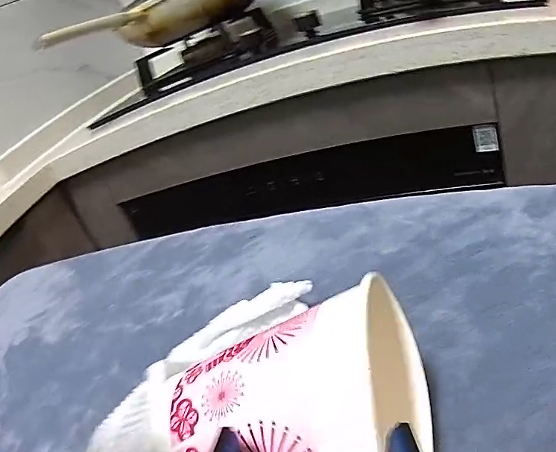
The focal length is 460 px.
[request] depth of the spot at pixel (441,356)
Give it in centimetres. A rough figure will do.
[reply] 18 cm.
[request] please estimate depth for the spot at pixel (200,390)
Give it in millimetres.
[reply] 141 mm.
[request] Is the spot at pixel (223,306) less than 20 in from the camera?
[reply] Yes.
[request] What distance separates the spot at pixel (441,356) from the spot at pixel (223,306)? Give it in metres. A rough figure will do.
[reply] 0.14 m.
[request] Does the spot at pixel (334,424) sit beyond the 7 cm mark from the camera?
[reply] Yes.
